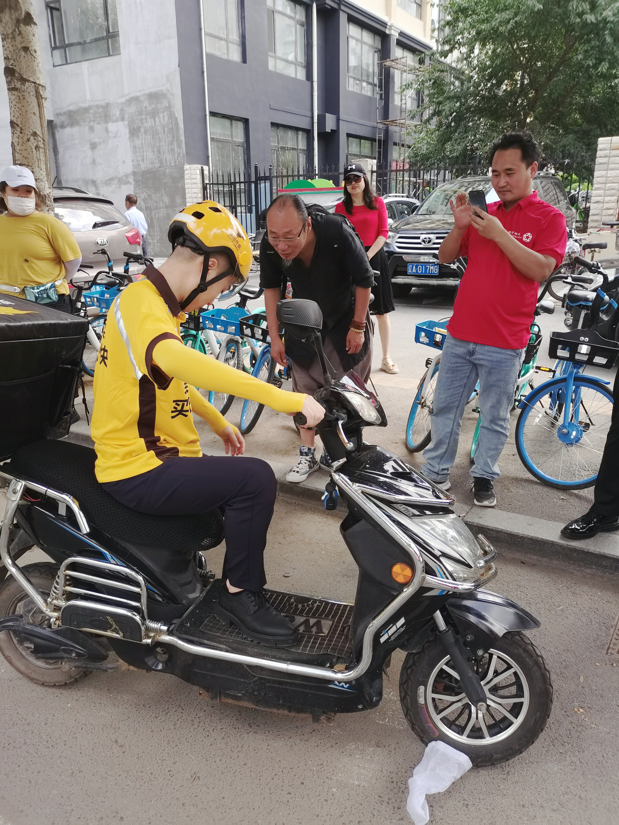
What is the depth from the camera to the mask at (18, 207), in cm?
314.4
